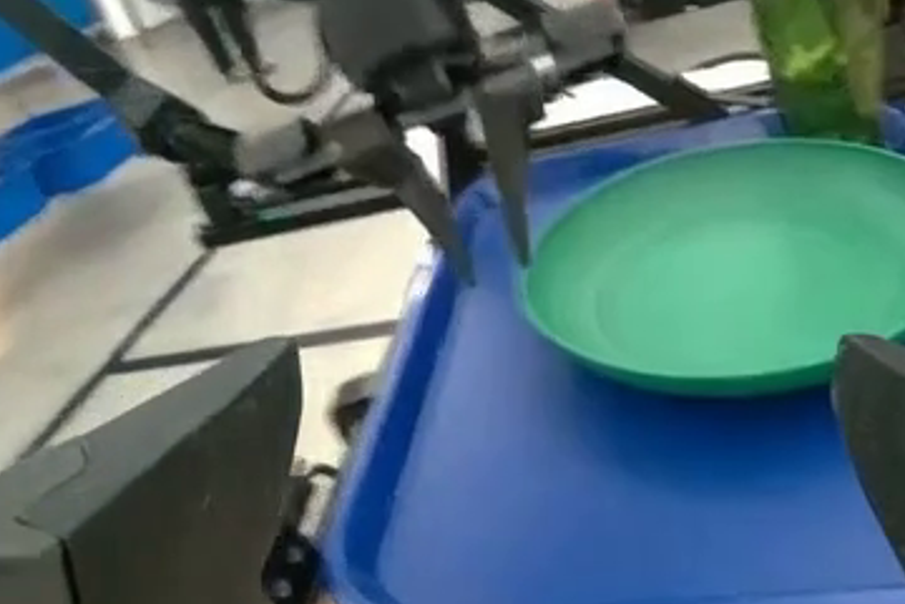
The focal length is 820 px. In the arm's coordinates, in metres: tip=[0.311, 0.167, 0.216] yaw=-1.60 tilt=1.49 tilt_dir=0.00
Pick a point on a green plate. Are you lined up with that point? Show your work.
Green plate: at (765, 247)
Going straight down, the gripper lands: below the picture
Gap right in the picture: about 0.094 m
Gap up in the picture: about 0.354 m
Picture right, in the arm's axes = (cos(yaw), sin(yaw)) = (cos(-1.60), sin(-1.60)) = (-0.029, -1.000)
Picture up, in the arm's axes = (-sin(yaw), cos(yaw)) = (1.000, -0.029)
Move = gap right * picture right + gap up * picture up = 0.094 * (-0.029, -1.000) + 0.354 * (1.000, -0.029) = (0.351, -0.104) m
New position = tip + move = (0.311, 0.167) + (0.351, -0.104) = (0.662, 0.063) m
Distance to move = sqrt(0.351^2 + (-0.104)^2) = 0.366 m
Lined up (within 0.02 m)? 0.366 >= 0.02, so no
